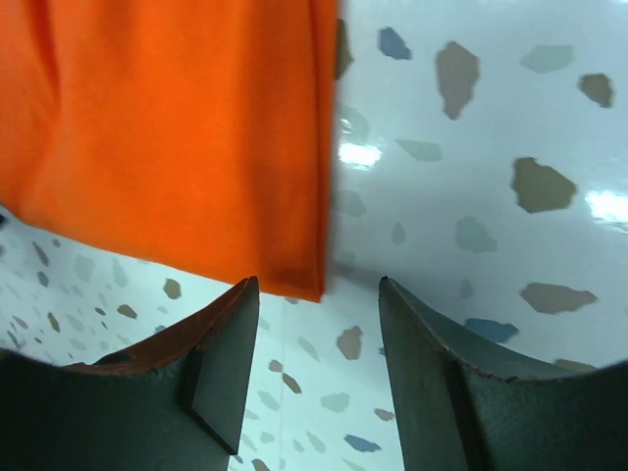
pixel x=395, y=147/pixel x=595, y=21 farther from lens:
Pixel x=395, y=147
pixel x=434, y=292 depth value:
14 centimeters
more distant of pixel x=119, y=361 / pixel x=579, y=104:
Pixel x=579, y=104
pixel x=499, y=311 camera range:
14 centimeters
